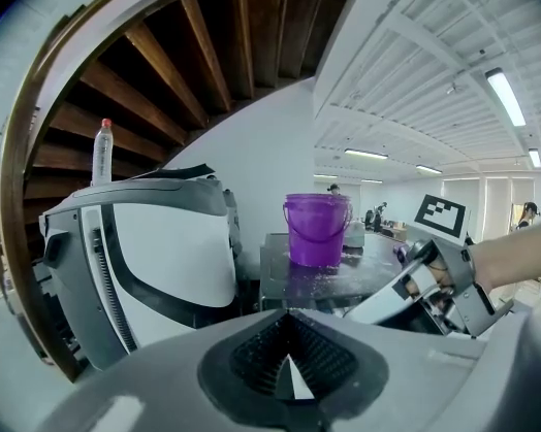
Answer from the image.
Is point (182, 307) or is point (285, 154) the farther one from the camera? I'd go with point (285, 154).
Which lies at the greater depth: point (386, 213) or point (362, 312)? The farther one is point (386, 213).
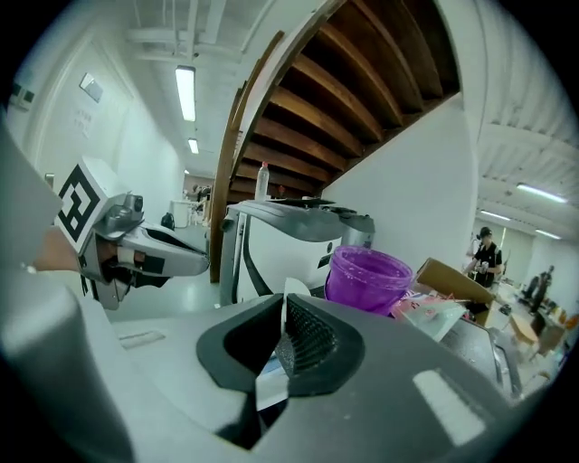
Which lies at the greater depth: point (203, 298) or point (180, 126)? The farther one is point (180, 126).
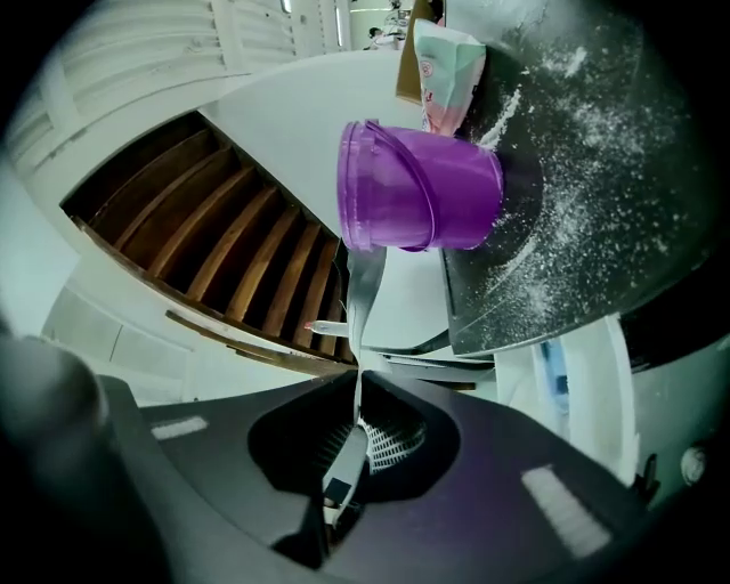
Which lies at the greater depth: point (476, 325) or point (370, 138)? The farther one is point (476, 325).
